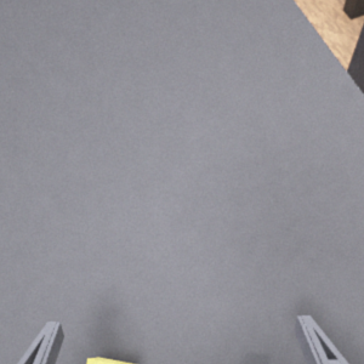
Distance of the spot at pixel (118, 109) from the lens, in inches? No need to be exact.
10 inches

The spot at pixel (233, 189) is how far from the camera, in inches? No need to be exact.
8 inches

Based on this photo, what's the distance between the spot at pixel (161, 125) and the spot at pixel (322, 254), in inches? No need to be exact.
5 inches

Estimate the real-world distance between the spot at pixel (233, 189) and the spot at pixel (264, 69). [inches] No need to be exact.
4 inches

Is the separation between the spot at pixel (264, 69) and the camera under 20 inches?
Yep

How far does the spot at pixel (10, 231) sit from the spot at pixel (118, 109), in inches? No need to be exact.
5 inches

